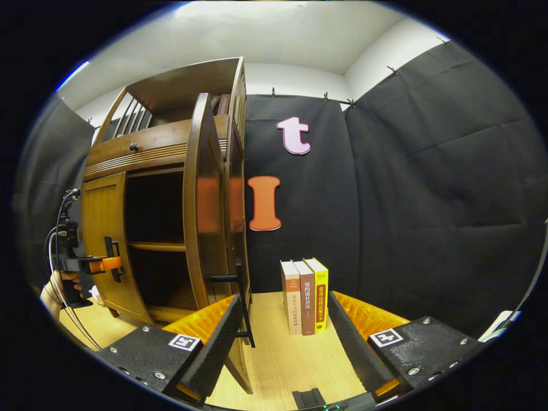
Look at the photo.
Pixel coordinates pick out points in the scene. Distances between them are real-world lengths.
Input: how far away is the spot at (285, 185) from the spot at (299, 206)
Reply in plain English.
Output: The segment joining the spot at (299, 206) and the spot at (285, 185) has a length of 6.4 inches.
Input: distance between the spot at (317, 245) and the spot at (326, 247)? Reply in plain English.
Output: Measured point to point, the spot at (317, 245) and the spot at (326, 247) are 2.3 inches apart.
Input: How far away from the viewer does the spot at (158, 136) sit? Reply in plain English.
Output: The spot at (158, 136) appears at a camera distance of 17.1 inches.
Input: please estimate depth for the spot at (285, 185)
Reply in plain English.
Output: The depth at the spot at (285, 185) is 40.7 inches.
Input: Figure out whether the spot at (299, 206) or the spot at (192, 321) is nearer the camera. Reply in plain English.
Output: Between the spot at (192, 321) and the spot at (299, 206), the lens is nearest to the spot at (192, 321).
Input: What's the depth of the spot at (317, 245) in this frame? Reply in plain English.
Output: The depth at the spot at (317, 245) is 39.1 inches.
